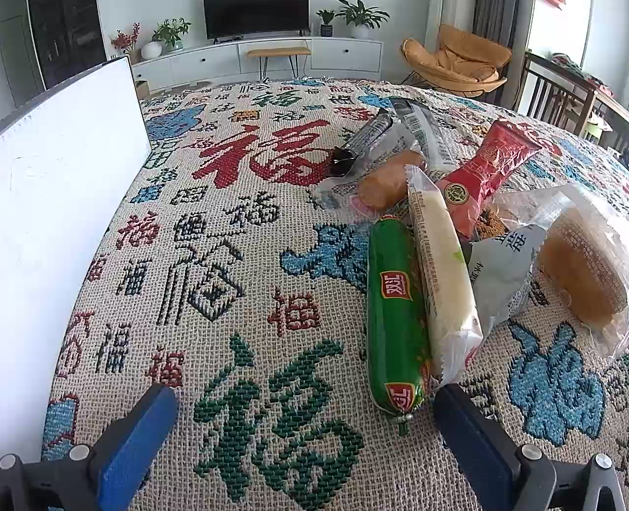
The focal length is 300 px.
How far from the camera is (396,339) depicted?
0.098m

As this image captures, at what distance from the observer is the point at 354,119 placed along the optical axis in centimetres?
28.9

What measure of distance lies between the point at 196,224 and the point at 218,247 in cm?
2.5

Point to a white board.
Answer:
(4, 237)

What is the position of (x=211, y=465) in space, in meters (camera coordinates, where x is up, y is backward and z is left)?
(-0.072, -0.083, 0.036)

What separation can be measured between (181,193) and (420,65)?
1851 mm

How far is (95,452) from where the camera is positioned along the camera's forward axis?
5.2 cm

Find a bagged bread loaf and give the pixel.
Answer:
(590, 266)

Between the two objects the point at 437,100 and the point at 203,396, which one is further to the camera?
the point at 437,100

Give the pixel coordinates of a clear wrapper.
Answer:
(386, 182)

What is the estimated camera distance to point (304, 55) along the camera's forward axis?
6.853ft

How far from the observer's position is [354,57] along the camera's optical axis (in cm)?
212.8

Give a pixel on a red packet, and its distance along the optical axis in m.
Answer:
(492, 172), 0.155 m

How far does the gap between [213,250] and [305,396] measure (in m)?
0.091

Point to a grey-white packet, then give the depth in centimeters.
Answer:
[504,271], 10.9 centimeters

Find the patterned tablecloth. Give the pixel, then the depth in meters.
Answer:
[221, 266], 0.148 meters

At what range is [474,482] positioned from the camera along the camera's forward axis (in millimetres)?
61

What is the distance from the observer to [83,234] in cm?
14.0

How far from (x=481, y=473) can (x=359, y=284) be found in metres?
0.097

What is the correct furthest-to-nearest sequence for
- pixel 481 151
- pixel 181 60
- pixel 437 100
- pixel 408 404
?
pixel 181 60
pixel 437 100
pixel 481 151
pixel 408 404

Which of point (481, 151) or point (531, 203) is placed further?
point (531, 203)

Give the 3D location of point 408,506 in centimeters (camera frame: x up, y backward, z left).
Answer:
(-8.3, -7.3, -3.4)

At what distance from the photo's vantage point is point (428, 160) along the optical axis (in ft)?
0.681
